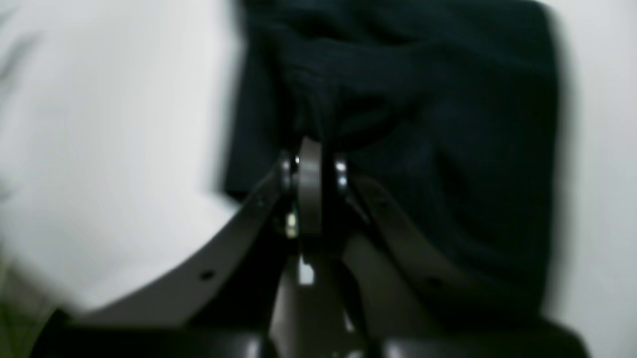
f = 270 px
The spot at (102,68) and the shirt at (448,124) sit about 235 millimetres from each other.
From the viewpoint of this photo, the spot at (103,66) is 184 millimetres away.
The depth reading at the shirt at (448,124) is 179 millimetres.
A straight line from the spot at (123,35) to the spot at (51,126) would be 78 millimetres long.
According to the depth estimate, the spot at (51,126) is 179 millimetres from the camera.
